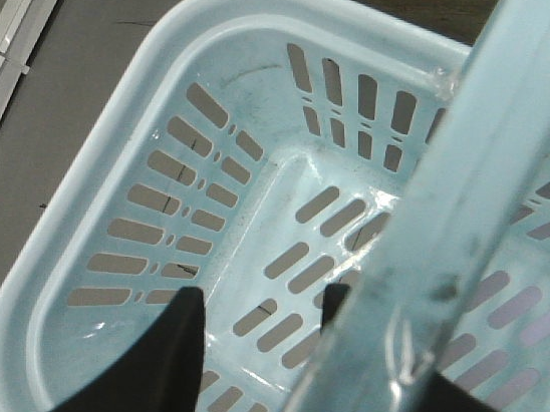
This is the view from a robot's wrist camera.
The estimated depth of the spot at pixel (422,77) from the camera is 0.177m.
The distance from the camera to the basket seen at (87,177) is 0.198m.
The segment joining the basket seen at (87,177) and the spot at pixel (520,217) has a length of 0.212m.
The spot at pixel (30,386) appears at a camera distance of 0.189m.
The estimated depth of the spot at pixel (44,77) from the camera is 2.245m.
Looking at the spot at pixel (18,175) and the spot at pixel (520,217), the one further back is the spot at pixel (18,175).
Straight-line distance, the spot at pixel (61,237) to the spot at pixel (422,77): 0.150m.
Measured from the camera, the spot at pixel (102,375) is 0.083m away.
